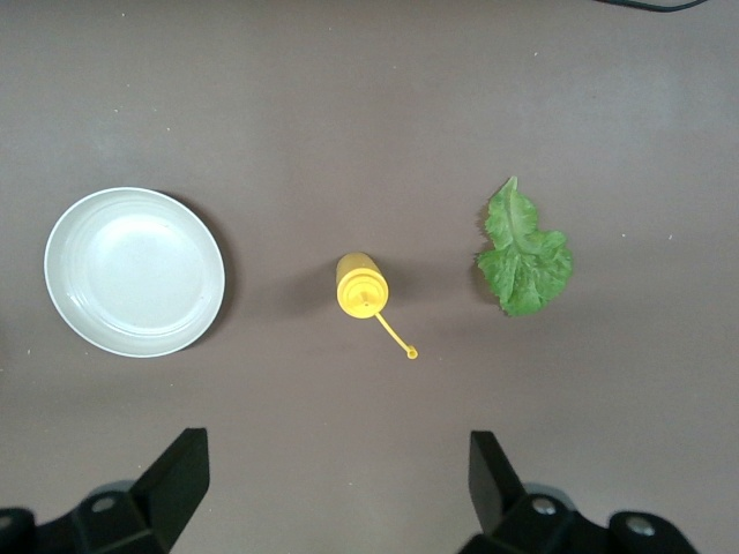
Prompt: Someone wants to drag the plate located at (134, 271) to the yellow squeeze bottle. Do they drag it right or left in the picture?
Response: right

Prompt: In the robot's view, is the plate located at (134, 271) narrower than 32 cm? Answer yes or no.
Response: yes

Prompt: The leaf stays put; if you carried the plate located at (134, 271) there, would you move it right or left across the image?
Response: right

